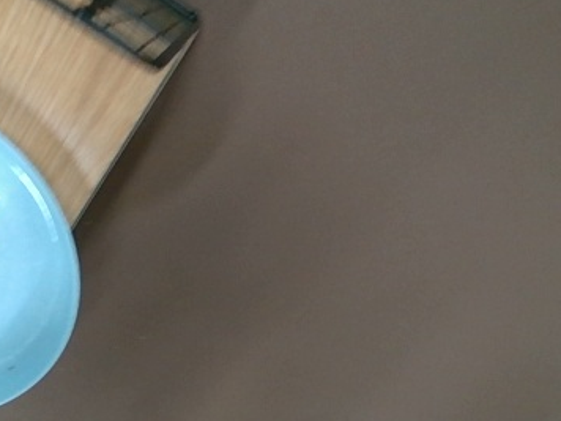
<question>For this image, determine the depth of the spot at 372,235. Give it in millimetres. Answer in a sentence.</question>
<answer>The spot at 372,235 sits 486 mm from the camera.</answer>
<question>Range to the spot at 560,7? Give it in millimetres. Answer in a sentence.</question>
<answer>In this image, the depth of the spot at 560,7 is roughly 436 mm.</answer>
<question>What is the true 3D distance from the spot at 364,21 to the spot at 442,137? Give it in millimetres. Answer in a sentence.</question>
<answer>The spot at 442,137 lies at a distance from the spot at 364,21 of about 103 mm.</answer>
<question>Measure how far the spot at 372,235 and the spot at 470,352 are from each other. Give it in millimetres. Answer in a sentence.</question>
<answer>The direct distance between the spot at 372,235 and the spot at 470,352 works out to 141 mm.</answer>
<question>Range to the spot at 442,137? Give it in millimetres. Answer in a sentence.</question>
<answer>The range from the camera to the spot at 442,137 is 463 mm.</answer>
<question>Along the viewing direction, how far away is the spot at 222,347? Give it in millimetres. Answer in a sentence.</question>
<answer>The spot at 222,347 is at a depth of 512 mm.</answer>
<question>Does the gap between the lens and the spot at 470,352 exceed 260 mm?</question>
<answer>Yep.</answer>
